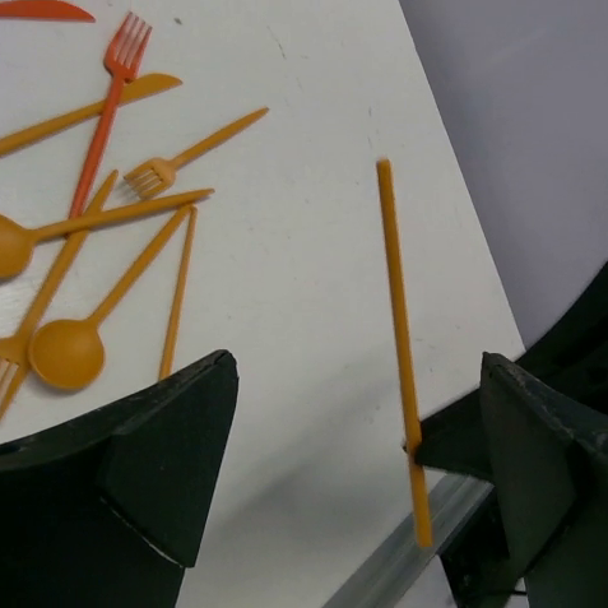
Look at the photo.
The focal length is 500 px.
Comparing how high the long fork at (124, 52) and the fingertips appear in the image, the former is higher.
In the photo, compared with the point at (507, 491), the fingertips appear higher.
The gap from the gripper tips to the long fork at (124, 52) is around 35 cm.
